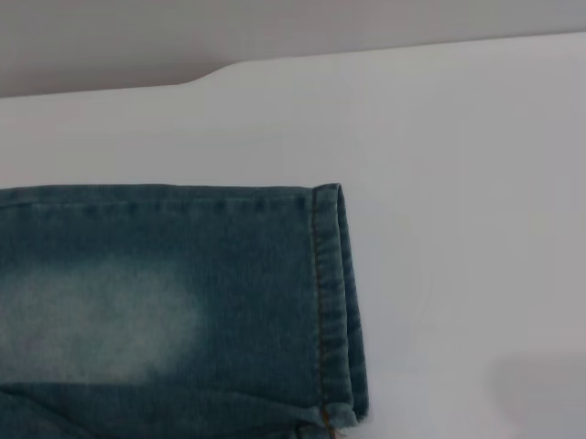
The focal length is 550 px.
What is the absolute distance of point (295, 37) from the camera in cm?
42.8

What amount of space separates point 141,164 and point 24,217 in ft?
0.278

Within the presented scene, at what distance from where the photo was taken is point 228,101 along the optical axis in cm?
43.2

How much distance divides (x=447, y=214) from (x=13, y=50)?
0.358 metres

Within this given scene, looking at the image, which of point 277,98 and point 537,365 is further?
point 277,98

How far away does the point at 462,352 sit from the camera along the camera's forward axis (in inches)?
11.64

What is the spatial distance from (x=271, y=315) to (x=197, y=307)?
45 millimetres

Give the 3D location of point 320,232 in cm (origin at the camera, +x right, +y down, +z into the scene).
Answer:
(1.3, 0.7, 34.3)

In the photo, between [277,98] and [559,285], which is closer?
[559,285]

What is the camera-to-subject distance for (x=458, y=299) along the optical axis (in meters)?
0.314

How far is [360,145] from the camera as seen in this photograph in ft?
1.283

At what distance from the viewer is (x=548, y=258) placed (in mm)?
323

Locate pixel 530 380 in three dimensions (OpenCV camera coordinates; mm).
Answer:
(117, 81, 283)

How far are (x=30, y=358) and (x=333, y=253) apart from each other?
18.4 centimetres

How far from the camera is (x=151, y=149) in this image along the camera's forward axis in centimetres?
41.0

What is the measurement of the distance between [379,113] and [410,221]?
0.324 ft

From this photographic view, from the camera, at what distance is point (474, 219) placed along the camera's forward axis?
34.4 centimetres

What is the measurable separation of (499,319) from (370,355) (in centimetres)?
7.3

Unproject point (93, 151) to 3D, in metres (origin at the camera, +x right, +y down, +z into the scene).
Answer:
(-0.153, -0.052, 0.415)

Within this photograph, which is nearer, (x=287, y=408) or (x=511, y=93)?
(x=287, y=408)

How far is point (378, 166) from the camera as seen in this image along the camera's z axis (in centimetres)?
37.8
